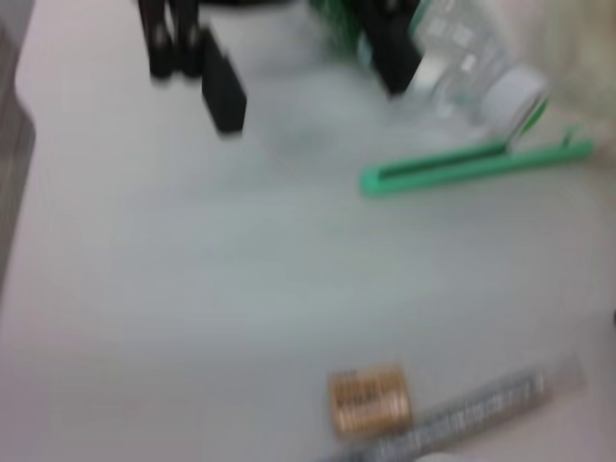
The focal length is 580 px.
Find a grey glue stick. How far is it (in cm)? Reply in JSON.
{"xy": [462, 415], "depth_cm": 23.7}
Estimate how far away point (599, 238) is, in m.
0.278
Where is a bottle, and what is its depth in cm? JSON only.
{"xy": [462, 53], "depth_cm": 29.9}
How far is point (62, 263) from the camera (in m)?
0.305
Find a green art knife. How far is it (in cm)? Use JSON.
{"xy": [476, 164], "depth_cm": 29.8}
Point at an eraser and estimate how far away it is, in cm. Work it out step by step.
Position in the image: (368, 398)
Edges: (330, 408), (408, 395)
Size in the image = √((408 - 330)² + (408 - 395)²) = 79 px
True size ≈ 3.2 cm
Depth = focal length · true size / size in the image = 580 · 3.2 / 79 = 23.5 cm
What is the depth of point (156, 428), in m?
0.254
